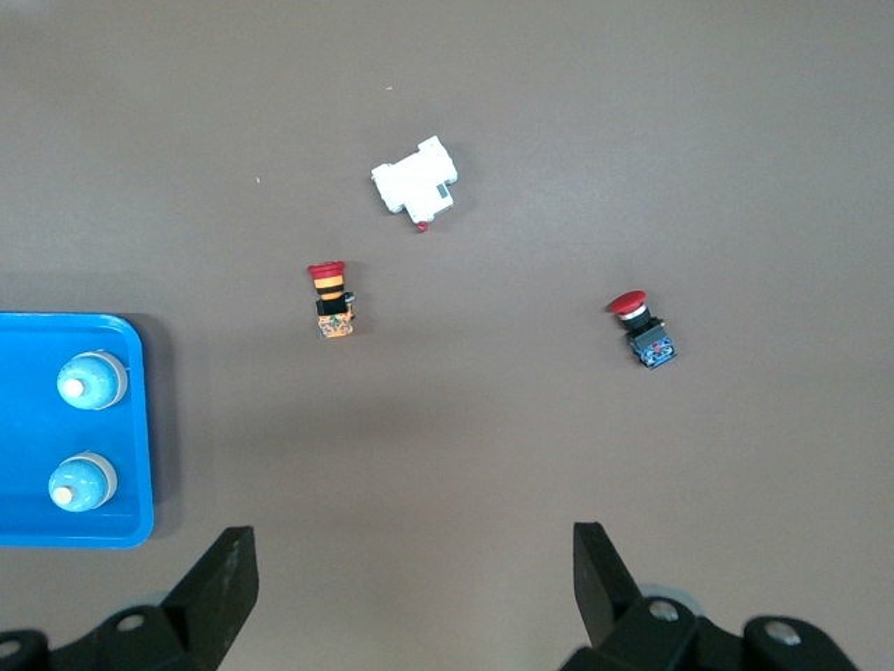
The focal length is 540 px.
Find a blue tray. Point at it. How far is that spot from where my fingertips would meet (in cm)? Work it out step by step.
Where the fingertips would meet: pixel (414, 534), depth ~ 16.4 cm
Blue tray: pixel (42, 429), depth ~ 61.1 cm
Ahead = object depth - fingertip depth = 61.1 - 16.4 = 44.7 cm
Right of the fingertips ~ -45.5 cm
Down from the fingertips ~ 4.6 cm
Total distance = sqrt(ahead**2 + right**2 + down**2) = sqrt(44.7**2 + (-45.5)**2 + 4.6**2) = 63.9 cm
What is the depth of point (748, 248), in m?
0.567
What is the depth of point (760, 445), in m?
0.598
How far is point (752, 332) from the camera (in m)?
0.580
